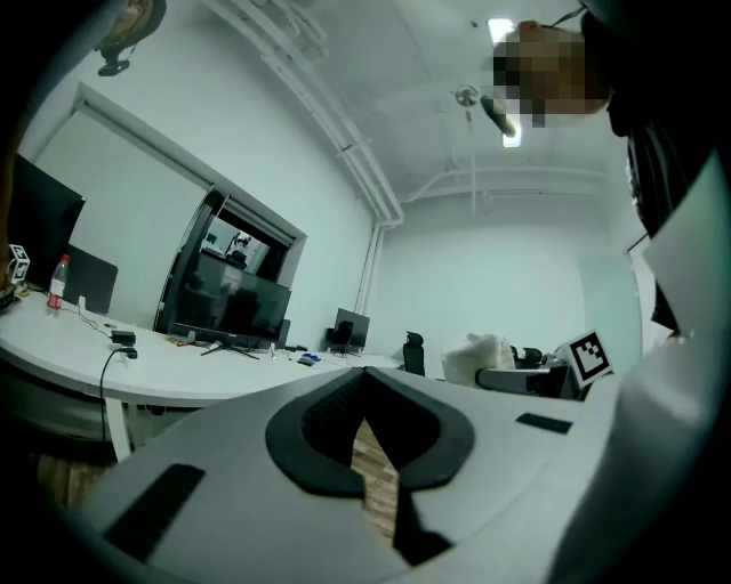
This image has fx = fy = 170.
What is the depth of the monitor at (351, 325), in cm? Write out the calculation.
Real size ≈ 33.1 cm
Edges: (347, 345), (354, 314)
Apparent size = √((354 − 347)² + (345 − 314)²) = 32 px
Depth = focal length × real size / apparent size = 170 × 33.1 / 32 = 175.8 cm
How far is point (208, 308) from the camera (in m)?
0.66
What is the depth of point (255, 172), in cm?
99.2
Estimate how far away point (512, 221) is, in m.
1.94
